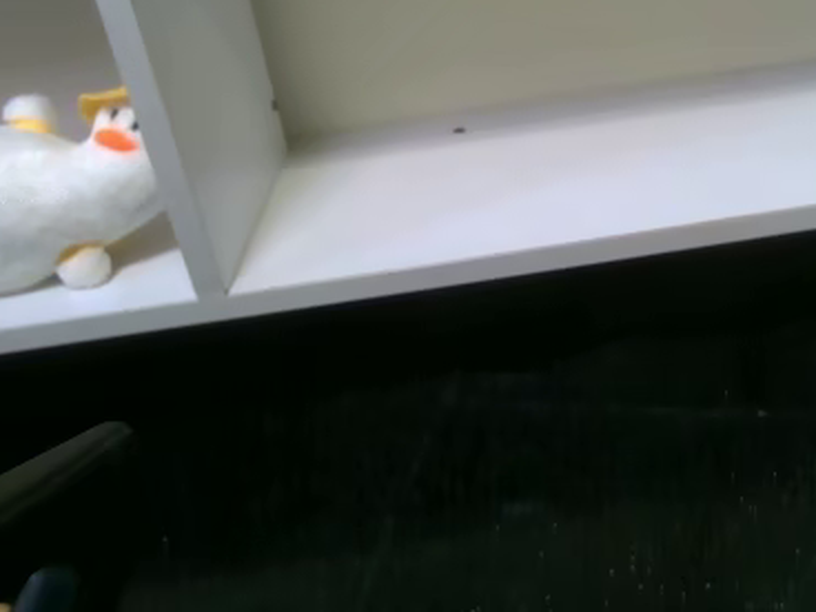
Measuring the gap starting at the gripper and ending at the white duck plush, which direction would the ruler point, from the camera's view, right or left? left
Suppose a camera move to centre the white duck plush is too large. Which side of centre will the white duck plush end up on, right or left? right
